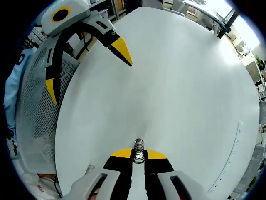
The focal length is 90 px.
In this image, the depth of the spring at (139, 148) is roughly 4.4 inches.
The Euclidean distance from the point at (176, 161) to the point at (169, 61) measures 9.1 inches.
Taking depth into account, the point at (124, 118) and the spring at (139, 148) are 2.9 inches apart.
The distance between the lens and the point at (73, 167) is 6.1 inches.
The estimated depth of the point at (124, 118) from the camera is 6.7 inches.
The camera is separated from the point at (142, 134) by 6.4 inches.
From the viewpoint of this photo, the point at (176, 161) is 6.0 inches away.
